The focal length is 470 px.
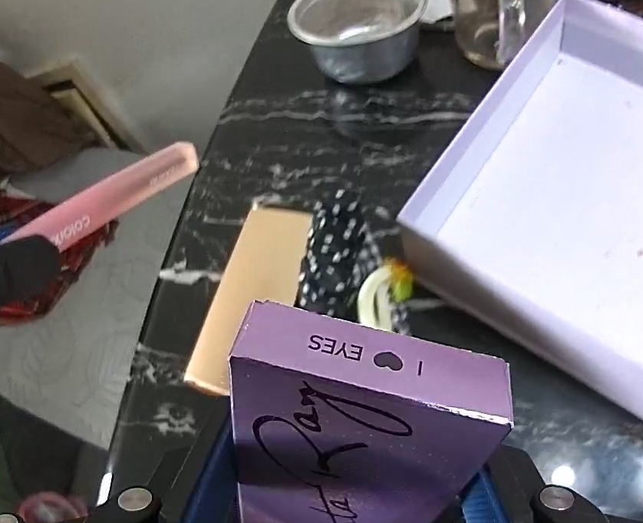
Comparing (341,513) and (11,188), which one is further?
(11,188)

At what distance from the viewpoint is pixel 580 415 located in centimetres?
19.9

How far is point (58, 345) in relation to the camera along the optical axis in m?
0.646

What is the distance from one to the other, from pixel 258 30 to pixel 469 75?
1.236 ft

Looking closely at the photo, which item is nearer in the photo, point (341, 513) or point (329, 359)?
point (329, 359)

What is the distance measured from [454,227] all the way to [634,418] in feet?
0.471

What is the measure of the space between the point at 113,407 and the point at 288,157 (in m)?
0.459

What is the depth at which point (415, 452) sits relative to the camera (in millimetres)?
80

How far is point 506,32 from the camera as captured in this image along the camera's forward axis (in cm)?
23.0

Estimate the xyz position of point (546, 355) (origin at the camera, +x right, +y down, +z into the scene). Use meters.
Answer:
(0.111, 0.046, 0.212)

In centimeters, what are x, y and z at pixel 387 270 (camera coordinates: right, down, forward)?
(2.8, 0.4, 20.1)

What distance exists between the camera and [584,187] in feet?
0.810

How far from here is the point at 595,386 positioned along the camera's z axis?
0.198 metres

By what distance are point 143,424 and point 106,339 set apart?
1.406 ft

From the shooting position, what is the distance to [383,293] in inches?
7.91

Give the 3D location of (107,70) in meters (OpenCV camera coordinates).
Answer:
(-0.368, -0.326, 0.702)

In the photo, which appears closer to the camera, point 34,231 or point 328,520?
point 328,520

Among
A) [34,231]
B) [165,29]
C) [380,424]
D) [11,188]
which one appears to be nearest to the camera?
[380,424]

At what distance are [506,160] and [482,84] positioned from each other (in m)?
0.074

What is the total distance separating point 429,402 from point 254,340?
0.102 feet

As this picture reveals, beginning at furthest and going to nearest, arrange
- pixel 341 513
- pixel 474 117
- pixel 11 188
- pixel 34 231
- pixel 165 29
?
1. pixel 11 188
2. pixel 165 29
3. pixel 474 117
4. pixel 34 231
5. pixel 341 513

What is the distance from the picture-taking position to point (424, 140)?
0.295 metres

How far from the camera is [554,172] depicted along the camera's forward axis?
256 mm
